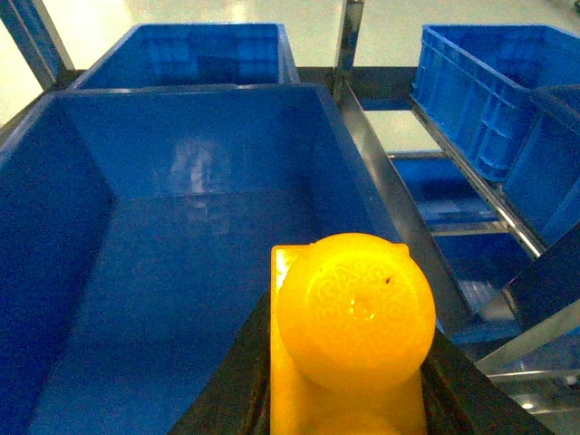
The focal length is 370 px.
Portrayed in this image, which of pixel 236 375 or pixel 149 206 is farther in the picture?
pixel 149 206

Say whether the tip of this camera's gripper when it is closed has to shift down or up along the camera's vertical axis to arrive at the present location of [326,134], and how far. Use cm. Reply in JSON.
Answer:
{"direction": "up", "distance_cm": 13.2}

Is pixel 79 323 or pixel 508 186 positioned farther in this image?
pixel 508 186

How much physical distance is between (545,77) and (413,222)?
0.685m

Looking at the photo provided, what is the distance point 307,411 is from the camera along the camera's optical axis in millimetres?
66

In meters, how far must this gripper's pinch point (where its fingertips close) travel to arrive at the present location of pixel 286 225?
0.430

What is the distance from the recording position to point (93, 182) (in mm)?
504

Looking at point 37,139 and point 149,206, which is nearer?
point 37,139

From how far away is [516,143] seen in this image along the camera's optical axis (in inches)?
22.48

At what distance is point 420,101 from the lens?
2.874 ft

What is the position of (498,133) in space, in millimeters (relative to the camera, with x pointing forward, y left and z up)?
(589, -330, 153)

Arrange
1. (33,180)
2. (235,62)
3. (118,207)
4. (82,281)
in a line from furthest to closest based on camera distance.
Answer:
1. (235,62)
2. (118,207)
3. (82,281)
4. (33,180)

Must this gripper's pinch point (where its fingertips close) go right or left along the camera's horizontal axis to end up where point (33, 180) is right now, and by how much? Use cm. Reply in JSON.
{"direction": "left", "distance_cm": 28.2}

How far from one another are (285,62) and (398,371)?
645mm

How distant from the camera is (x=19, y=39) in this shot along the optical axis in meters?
0.781

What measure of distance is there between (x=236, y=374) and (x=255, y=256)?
16.65 inches

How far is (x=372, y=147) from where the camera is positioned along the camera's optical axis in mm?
641

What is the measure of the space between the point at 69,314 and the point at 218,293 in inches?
6.52

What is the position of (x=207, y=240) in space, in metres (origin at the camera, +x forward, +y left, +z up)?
(0.505, 0.122, -0.018)

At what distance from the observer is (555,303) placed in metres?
0.237

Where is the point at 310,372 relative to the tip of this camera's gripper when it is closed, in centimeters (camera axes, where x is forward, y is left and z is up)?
(-3.7, 0.6, -0.2)

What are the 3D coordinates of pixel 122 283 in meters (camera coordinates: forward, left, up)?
(0.450, 0.212, -0.069)

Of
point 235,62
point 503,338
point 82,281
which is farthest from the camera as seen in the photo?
point 235,62

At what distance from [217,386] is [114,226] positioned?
0.519 m

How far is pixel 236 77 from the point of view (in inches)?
34.31

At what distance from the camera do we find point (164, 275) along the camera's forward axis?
46.1 cm

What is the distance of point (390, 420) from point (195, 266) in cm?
43.0
